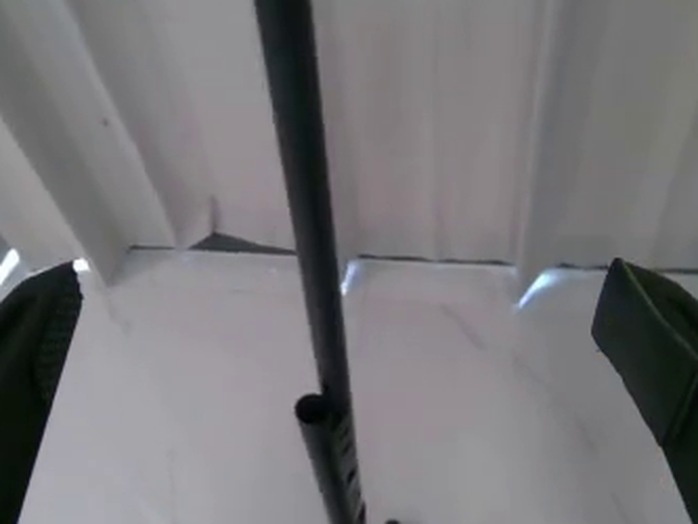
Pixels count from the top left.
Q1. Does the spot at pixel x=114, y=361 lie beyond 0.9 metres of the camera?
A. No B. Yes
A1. B

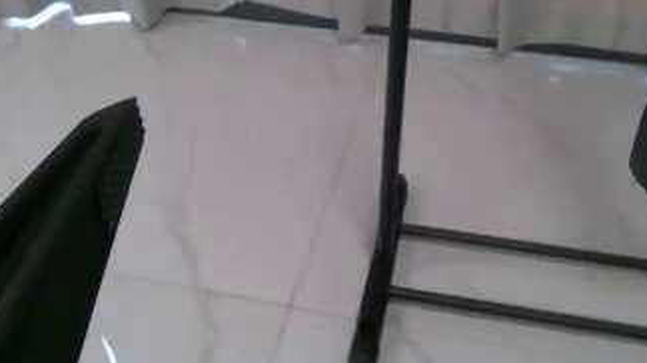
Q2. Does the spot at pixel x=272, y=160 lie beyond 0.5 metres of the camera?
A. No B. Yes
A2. B

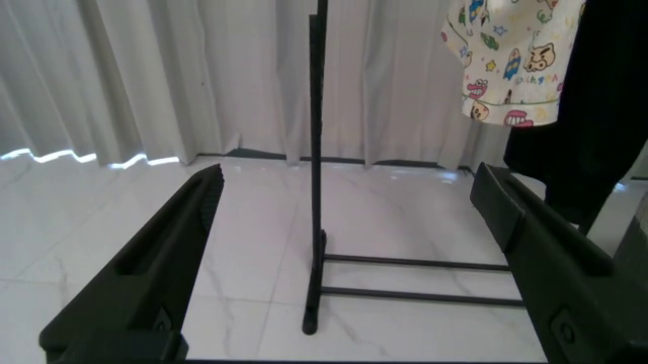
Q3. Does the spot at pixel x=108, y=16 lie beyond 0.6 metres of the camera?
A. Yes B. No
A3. A

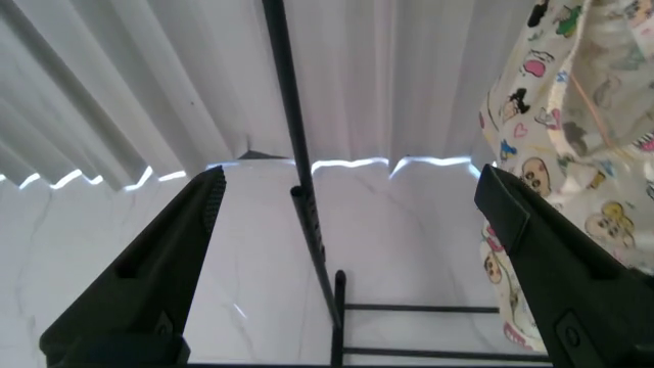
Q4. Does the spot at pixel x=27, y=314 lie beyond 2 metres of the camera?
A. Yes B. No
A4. B

